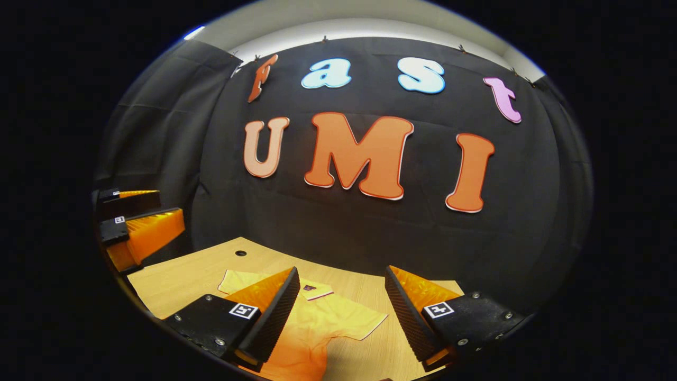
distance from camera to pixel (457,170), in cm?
Approximately 45.0 cm.
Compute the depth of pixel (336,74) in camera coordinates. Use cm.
Approximately 53.7 cm.
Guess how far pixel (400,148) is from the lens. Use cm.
Approximately 50.3 cm.
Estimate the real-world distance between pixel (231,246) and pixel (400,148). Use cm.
Approximately 83.4 cm.
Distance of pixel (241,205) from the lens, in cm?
Approximately 75.3 cm.
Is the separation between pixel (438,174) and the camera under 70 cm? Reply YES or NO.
YES.
